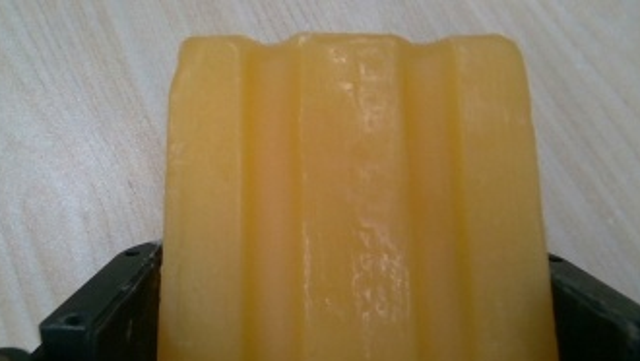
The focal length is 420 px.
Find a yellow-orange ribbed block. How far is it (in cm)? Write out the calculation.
Position in the image: (357, 334)
Endpoints: (165, 250), (544, 250)
Apparent size = 544 - 165 = 379 px
Physical size ≈ 6.7 cm
Depth = focal length · physical size / apparent size = 420 · 6.7 / 379 = 7.4 cm
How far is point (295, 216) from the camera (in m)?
0.074
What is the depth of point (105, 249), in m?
0.108
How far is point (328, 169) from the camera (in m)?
0.075
